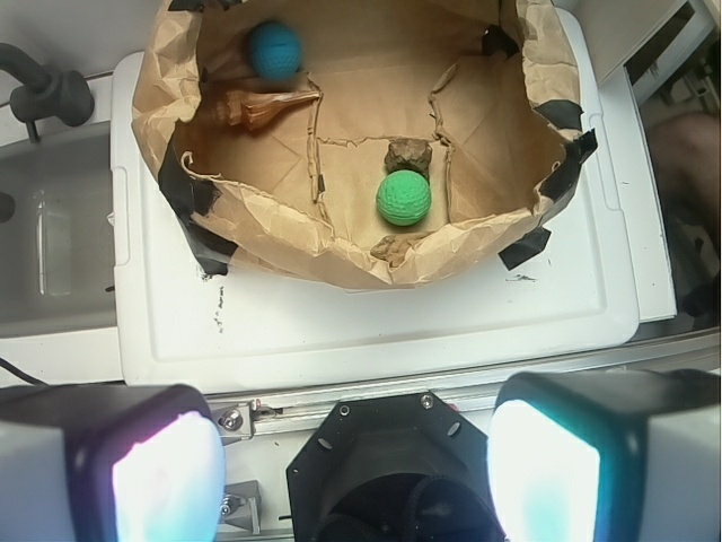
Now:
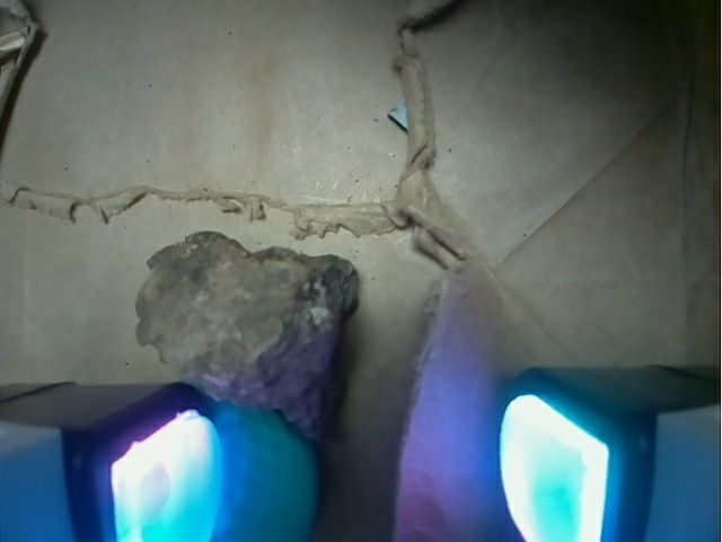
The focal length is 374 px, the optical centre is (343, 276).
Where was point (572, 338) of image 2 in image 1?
[481, 160]
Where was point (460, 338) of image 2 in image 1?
[455, 162]
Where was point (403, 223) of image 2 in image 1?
[438, 137]
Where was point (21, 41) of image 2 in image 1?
[318, 94]
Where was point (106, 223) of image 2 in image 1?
[356, 147]
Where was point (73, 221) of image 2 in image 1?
[346, 147]
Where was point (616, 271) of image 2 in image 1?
[489, 143]
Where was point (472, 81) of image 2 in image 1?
[448, 104]
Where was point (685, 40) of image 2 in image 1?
[502, 85]
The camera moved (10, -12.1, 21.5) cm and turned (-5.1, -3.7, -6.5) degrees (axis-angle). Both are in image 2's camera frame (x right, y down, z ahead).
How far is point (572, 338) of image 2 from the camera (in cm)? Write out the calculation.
In image 1: (481, 160)
Lens distortion: too large to triangulate
Depth by eye ≈ 7.3 cm
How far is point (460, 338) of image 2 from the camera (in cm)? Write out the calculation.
In image 1: (455, 162)
Lens distortion: small
With the camera's turn undone = (455, 162) rotated by (5.1, 3.7, 6.5) degrees = (501, 137)
Shift in y = 137 − 338 = -201 px
Pixels from centre = 137 − 276 = -139 px
Depth = (focal length × move down − pixels from centre × move ahead) / shift = (374 × (-12.1) − (-139) × 21.5) / (-201) = (-4525.4 − (-2988.5)) / (-201) = -1536.9 / (-201) = 7.6 cm
